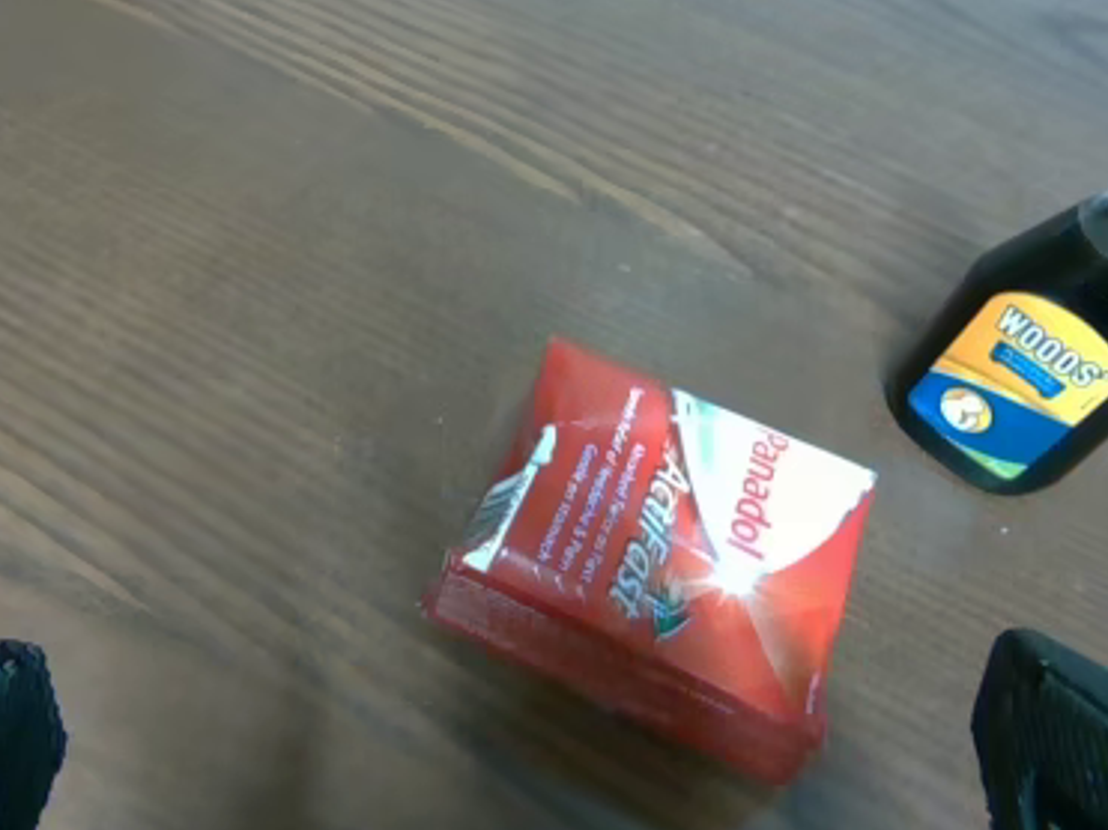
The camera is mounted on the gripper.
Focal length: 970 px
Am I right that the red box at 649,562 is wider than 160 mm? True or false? false
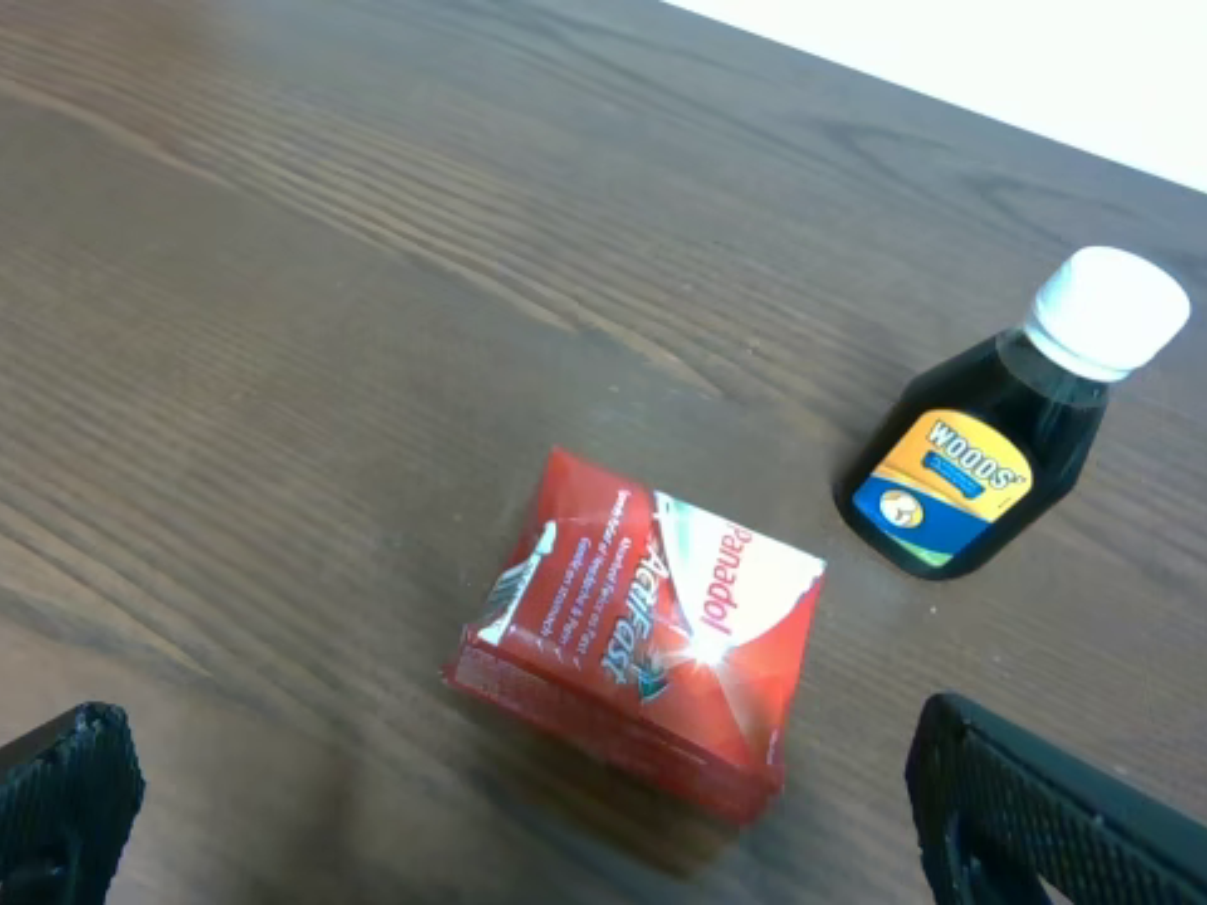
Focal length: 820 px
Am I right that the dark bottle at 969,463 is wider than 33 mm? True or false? true
